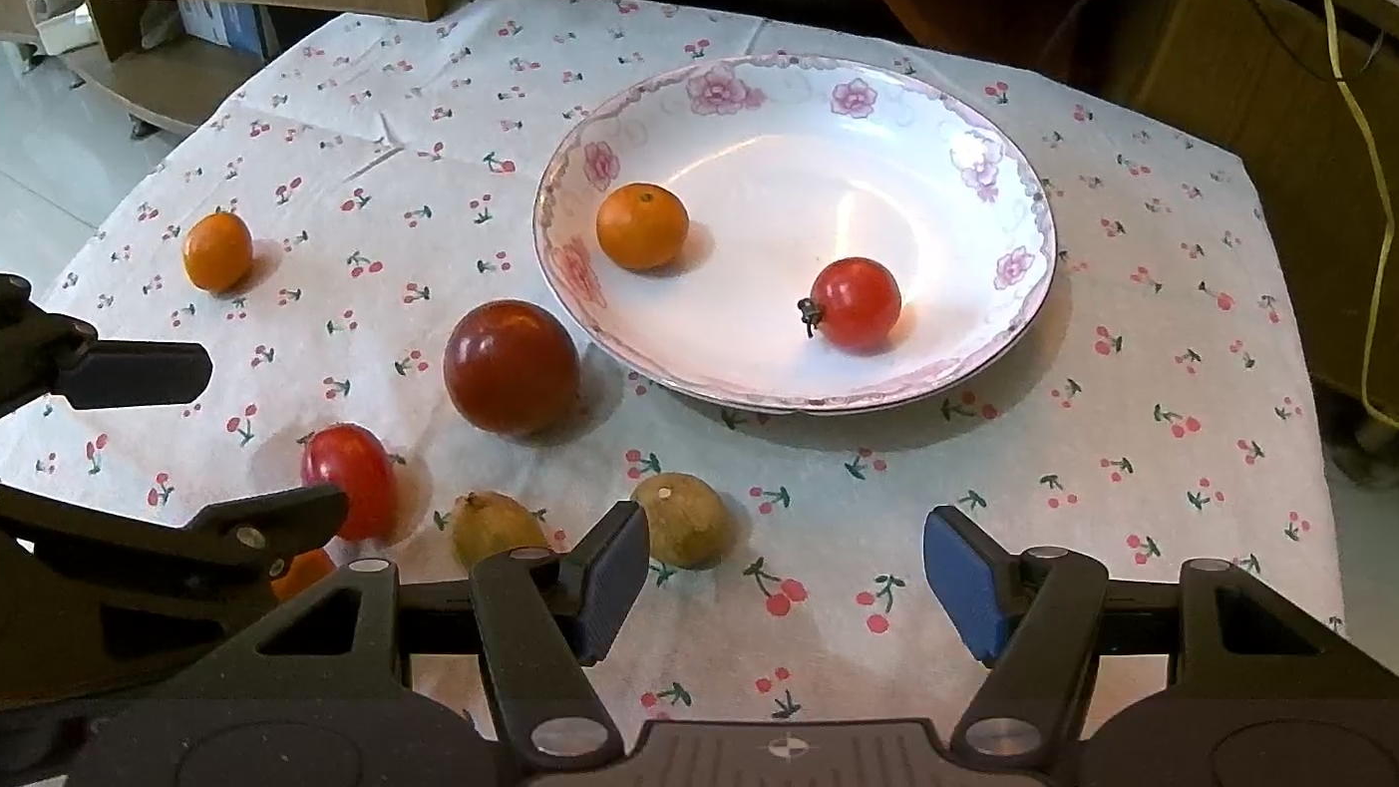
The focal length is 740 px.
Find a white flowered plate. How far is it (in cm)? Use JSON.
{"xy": [795, 162], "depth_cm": 29.5}
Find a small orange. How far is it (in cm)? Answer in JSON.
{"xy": [639, 220], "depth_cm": 24.0}
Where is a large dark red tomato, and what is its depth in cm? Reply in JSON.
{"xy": [513, 369], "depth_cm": 19.9}
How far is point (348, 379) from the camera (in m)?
0.224
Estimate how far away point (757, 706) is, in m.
0.173
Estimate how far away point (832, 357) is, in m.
0.236
